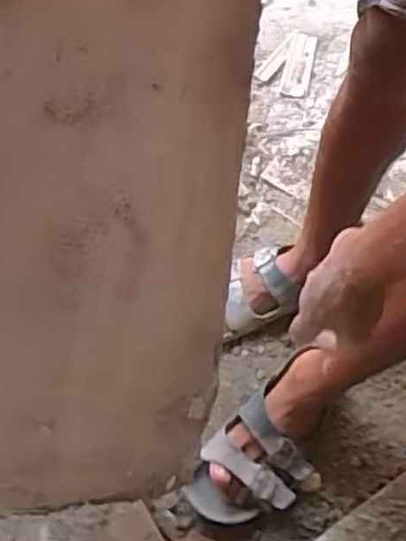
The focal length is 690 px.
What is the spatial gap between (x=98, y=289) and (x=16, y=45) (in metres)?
0.222

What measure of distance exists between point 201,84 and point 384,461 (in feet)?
1.928

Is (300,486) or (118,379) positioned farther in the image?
(300,486)

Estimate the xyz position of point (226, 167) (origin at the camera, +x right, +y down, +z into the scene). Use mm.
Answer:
(23, -99, 645)

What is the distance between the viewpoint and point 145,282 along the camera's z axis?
634 millimetres

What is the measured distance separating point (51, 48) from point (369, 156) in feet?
1.310

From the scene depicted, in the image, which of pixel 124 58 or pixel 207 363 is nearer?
pixel 124 58

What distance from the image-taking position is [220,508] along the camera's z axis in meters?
0.910

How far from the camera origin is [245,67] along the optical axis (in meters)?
0.629

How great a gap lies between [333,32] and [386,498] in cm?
84.3

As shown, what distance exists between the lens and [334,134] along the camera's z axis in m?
0.789

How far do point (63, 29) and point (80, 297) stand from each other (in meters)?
0.233

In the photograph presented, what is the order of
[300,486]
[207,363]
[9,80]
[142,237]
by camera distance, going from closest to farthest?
[9,80], [142,237], [207,363], [300,486]

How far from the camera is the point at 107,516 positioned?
2.480 feet

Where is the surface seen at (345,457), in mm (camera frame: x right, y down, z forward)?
(185, 239, 962)

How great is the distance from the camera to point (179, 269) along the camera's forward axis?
0.644m

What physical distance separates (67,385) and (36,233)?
0.467 ft

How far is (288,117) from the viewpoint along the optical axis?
3.975 feet

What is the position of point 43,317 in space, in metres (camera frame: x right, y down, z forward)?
(-0.137, 0.038, 0.598)

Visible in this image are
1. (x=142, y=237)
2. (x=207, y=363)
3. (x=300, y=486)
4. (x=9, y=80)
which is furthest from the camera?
(x=300, y=486)

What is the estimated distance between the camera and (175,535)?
0.909 meters

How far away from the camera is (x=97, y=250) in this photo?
0.608 metres

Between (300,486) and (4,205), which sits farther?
(300,486)
